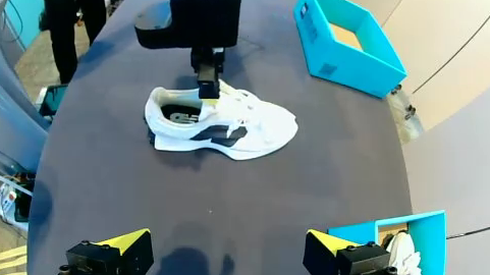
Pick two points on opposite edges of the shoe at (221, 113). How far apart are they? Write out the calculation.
Physical size ≈ 12.2 cm
Opposite edges: (217, 150), (225, 84)
Size in the image = √((225 - 217)² + (150 - 84)²) = 66 px
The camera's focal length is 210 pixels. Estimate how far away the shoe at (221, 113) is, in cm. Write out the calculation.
Depth = focal length × physical size / size in the image = 210 × 12.2 / 66 = 38.8 cm
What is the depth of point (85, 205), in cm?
33.8
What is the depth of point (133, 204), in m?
0.358
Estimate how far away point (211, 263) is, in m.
0.344
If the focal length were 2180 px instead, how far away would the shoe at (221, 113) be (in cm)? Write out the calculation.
Depth = focal length × physical size / size in the image = 2180 × 12.2 / 66 = 403.0 cm
